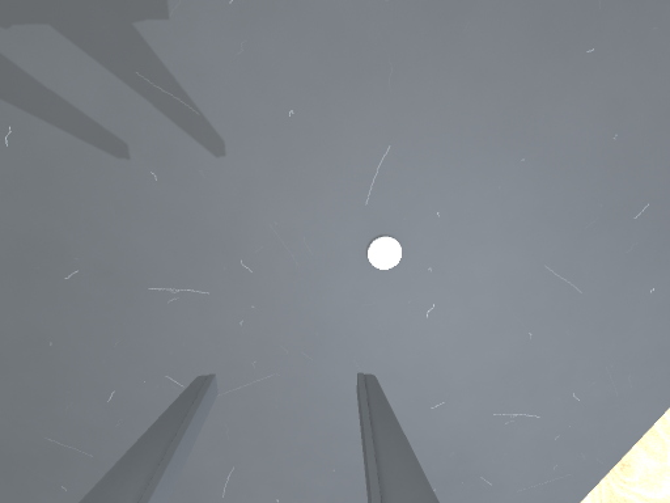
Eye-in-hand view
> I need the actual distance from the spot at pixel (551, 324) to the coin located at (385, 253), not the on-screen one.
12.6 cm
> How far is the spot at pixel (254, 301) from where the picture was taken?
20.3 cm
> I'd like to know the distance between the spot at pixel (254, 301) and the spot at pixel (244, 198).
6.5 cm
